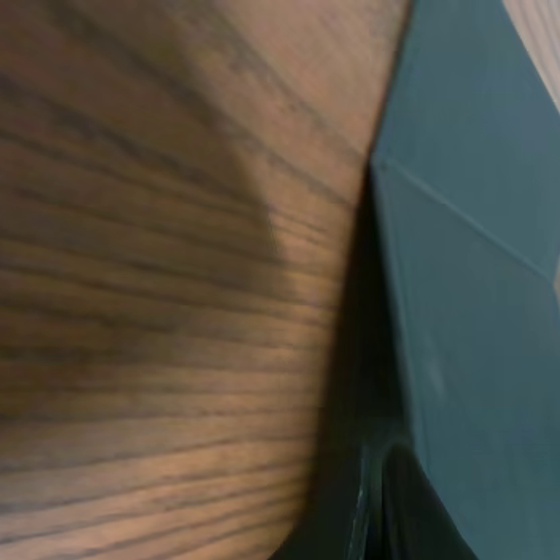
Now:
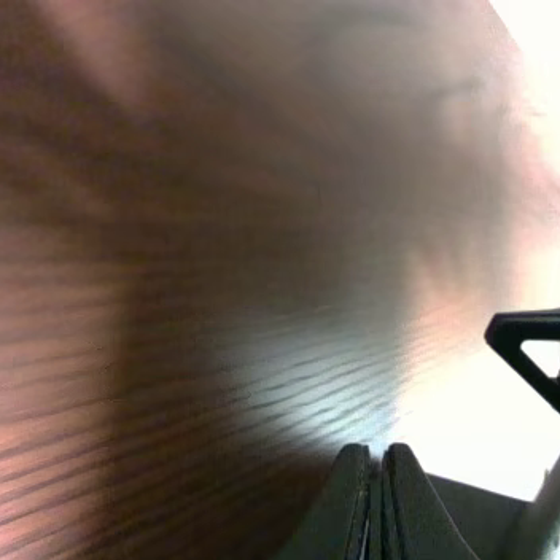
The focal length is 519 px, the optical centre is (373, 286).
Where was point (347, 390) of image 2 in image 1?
hidden
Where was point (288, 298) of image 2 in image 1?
hidden
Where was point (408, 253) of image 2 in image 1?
hidden
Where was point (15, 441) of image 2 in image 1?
[268, 457]
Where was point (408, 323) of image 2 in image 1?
hidden
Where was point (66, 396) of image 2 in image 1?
[304, 425]
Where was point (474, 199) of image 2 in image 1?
out of view
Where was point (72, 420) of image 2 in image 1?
[303, 448]
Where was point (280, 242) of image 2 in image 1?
hidden
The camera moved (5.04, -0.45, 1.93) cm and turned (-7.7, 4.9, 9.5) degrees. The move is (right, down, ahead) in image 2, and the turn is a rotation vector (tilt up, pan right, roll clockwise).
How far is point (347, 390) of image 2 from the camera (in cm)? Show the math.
In image 1: hidden, so can't triangulate
Depth by eye ≈ 25.9 cm
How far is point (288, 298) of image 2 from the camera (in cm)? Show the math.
In image 1: hidden, so can't triangulate
Depth by eye ≈ 20.6 cm
